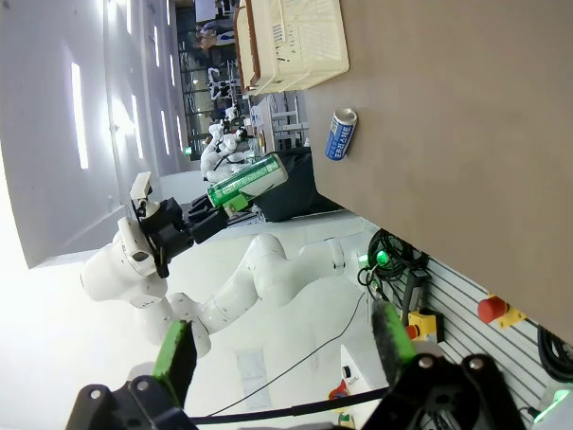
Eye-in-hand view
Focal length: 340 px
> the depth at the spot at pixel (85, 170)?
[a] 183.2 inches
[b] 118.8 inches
[b]
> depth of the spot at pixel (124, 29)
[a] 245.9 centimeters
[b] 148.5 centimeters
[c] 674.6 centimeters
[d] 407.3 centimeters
[d]
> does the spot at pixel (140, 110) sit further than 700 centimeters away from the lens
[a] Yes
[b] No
[b]
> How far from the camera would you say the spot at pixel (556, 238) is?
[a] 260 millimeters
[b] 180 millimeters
[a]
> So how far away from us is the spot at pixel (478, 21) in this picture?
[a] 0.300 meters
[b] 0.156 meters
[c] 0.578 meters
[a]
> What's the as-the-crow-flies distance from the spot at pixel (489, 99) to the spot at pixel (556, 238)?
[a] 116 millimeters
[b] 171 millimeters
[b]
